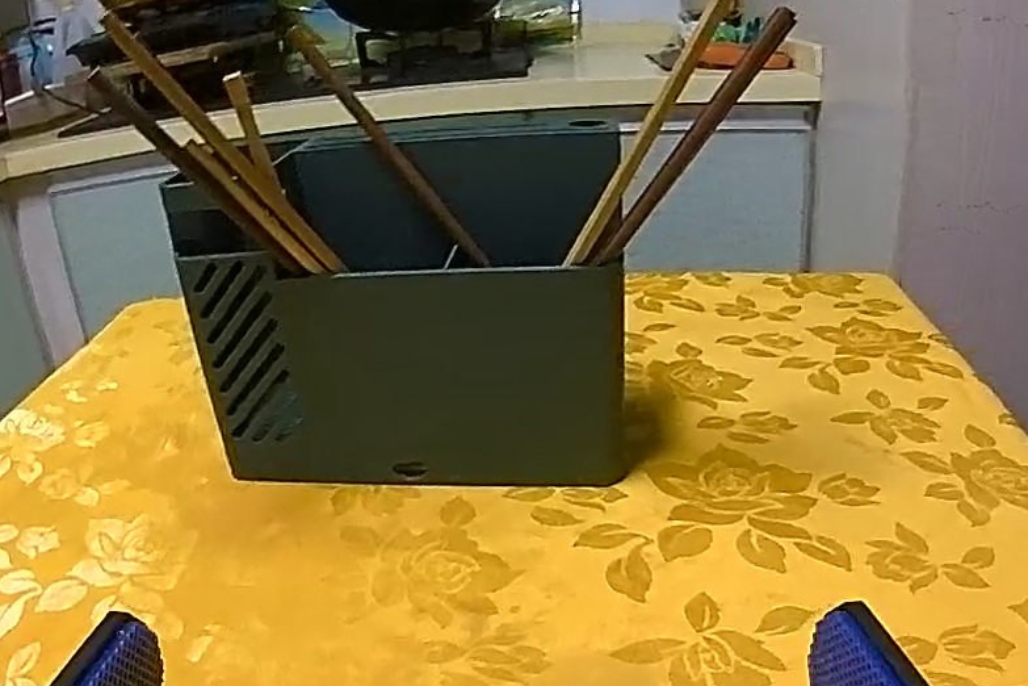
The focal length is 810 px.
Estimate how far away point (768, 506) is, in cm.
36.0
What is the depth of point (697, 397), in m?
0.454
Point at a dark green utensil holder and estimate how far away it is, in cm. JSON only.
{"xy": [408, 365], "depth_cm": 36.9}
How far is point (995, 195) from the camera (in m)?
0.730
